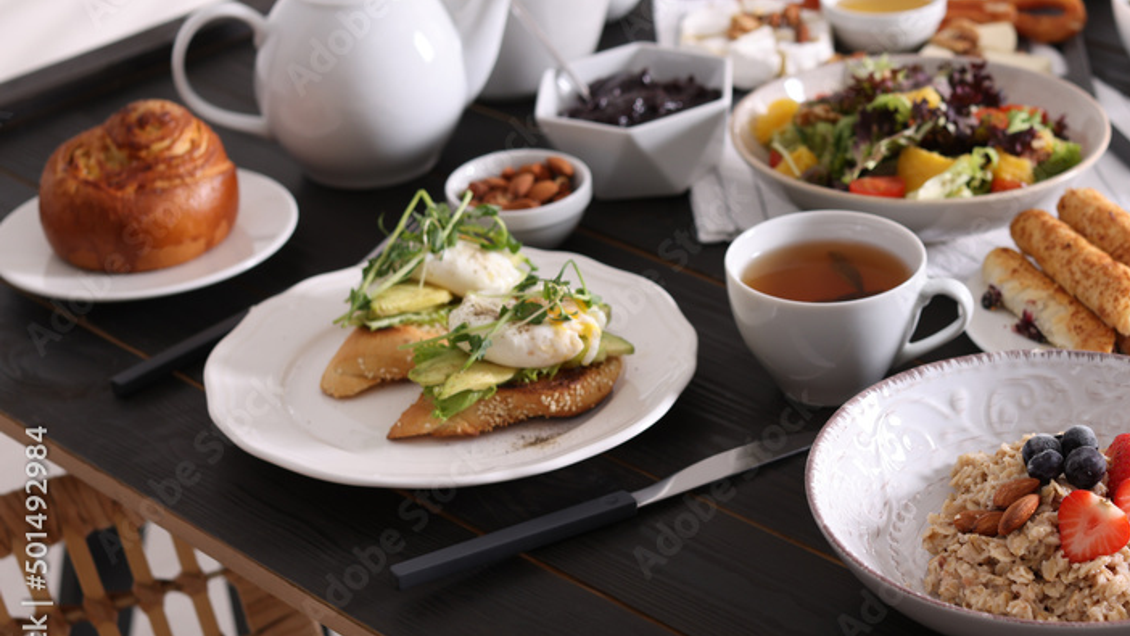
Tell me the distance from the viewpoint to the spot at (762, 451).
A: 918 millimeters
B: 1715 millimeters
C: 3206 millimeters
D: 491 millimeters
A

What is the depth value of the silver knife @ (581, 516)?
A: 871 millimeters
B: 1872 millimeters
A

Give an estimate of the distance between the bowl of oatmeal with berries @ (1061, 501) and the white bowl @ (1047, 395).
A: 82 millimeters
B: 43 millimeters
A

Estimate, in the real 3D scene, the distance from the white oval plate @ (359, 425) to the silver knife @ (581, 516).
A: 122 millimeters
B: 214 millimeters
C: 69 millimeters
A

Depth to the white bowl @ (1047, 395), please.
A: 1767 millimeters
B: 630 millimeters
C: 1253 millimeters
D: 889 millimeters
D

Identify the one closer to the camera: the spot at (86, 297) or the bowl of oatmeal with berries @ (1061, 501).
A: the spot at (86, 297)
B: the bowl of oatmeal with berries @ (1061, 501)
B

